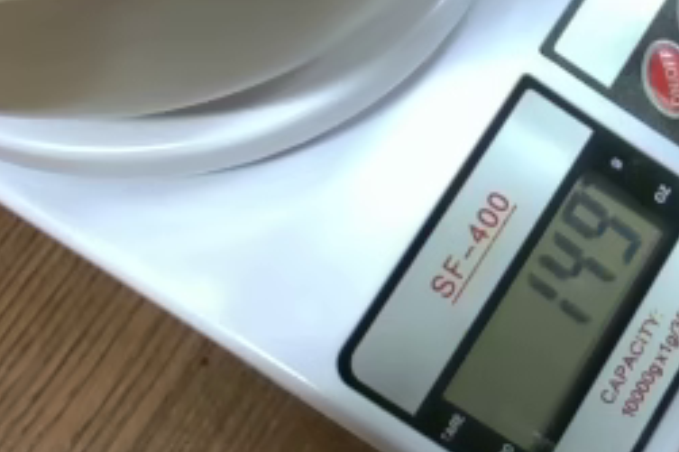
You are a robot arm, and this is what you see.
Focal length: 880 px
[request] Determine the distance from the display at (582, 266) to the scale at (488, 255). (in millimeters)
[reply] 18 millimeters
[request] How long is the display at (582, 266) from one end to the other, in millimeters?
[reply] 50 millimeters
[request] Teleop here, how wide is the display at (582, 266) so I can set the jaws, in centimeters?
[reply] 1.9 centimeters
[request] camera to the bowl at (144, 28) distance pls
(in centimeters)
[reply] 9.5 centimeters
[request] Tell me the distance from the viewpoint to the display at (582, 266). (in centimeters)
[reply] 16.4 centimeters
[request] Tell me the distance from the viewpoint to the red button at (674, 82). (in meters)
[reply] 0.171 meters
